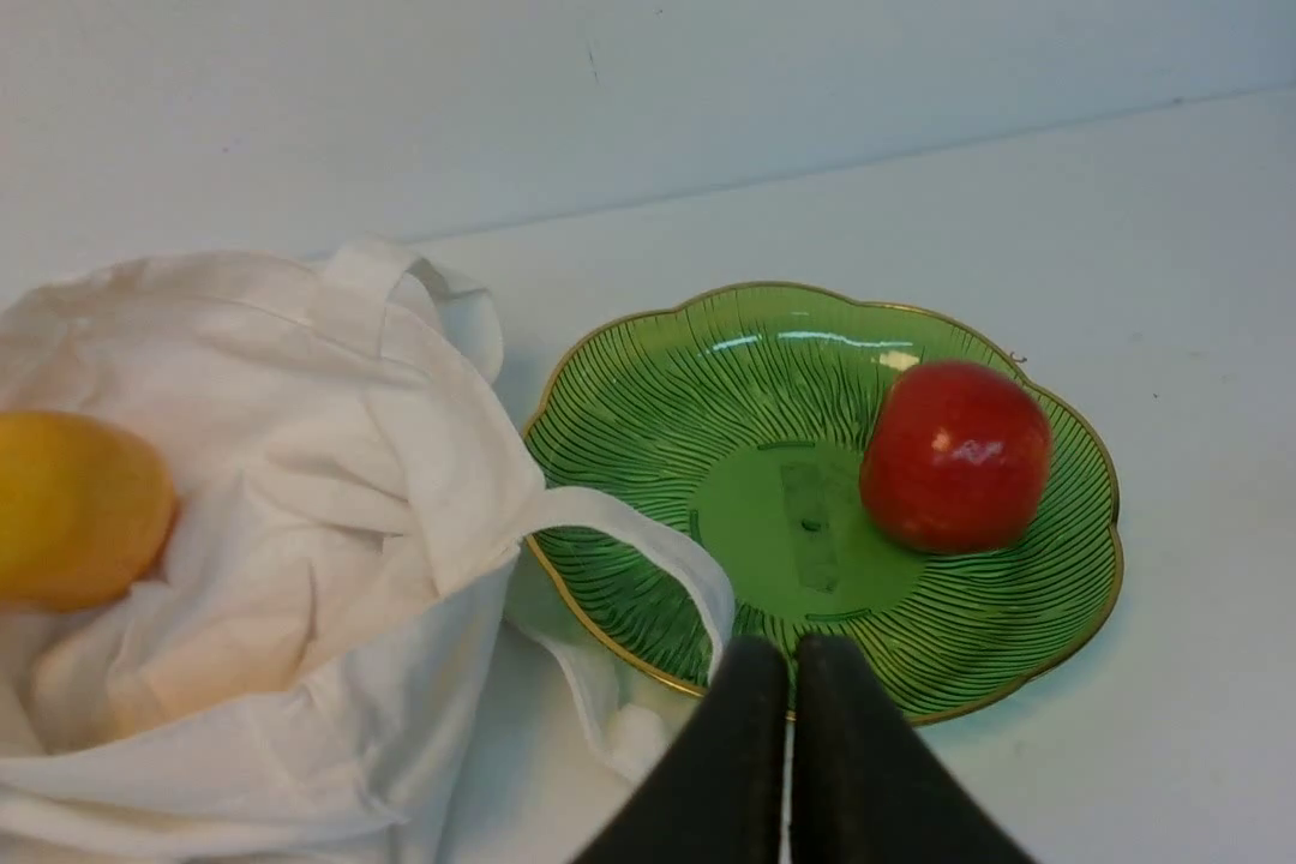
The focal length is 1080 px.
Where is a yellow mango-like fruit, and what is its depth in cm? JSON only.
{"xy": [75, 509], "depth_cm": 34.0}
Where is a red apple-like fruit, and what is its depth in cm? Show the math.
Pixel: (955, 456)
Endpoints: (926, 551), (992, 368)
Size in pixels = √((992 − 926)² + (551 − 368)²) = 195 px
Real size ≈ 7.8 cm
Distance from the camera = focal length × real size ÷ size in pixels = 1080 × 7.8 ÷ 195 = 43.2 cm
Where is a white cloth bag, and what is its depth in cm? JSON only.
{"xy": [300, 480], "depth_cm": 43.6}
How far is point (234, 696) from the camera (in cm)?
36.7
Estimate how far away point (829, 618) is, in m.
0.432
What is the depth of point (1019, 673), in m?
0.385
